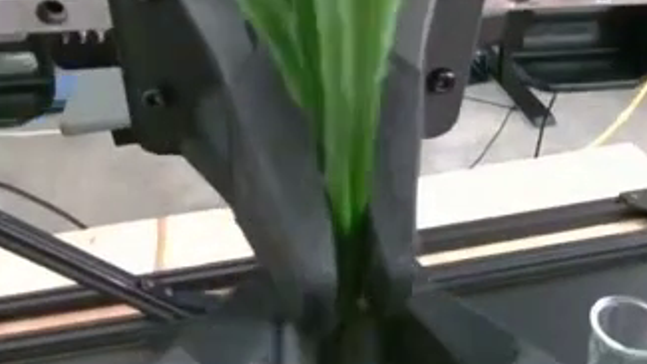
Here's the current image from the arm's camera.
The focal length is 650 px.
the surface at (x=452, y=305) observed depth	8.7 cm
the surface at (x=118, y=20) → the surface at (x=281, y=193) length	5.3 cm
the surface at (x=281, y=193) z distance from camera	9.4 cm
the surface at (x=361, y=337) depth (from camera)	10.3 cm
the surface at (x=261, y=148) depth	9.9 cm
